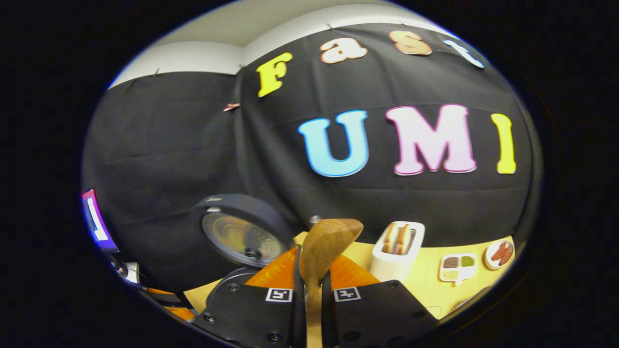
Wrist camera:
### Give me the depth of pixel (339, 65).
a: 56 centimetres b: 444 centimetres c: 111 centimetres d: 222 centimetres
a

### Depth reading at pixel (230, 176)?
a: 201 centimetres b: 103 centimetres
b

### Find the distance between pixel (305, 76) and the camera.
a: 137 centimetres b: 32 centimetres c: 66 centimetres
c

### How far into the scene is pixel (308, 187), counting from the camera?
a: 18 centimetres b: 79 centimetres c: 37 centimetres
b

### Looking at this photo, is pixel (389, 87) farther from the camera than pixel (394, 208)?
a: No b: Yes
a

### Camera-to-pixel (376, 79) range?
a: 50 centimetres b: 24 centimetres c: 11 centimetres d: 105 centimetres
a

